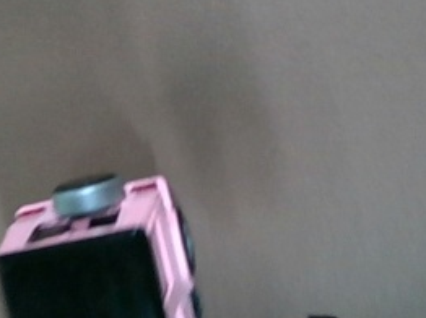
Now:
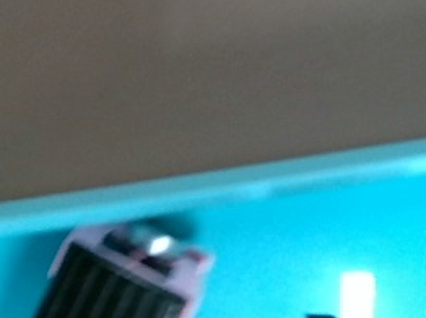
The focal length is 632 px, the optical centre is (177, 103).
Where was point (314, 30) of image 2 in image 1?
out of view
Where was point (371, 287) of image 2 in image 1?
out of view
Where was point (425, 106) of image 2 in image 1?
out of view
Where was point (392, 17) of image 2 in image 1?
out of view
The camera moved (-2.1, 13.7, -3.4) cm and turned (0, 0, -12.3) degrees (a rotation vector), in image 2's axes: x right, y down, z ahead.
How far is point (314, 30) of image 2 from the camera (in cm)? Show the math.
Same point in image 1: out of view, so can't triangulate
Depth ~ 24.2 cm
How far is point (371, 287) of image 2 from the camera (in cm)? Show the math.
Same point in image 1: out of view, so can't triangulate
Depth ~ 24.1 cm
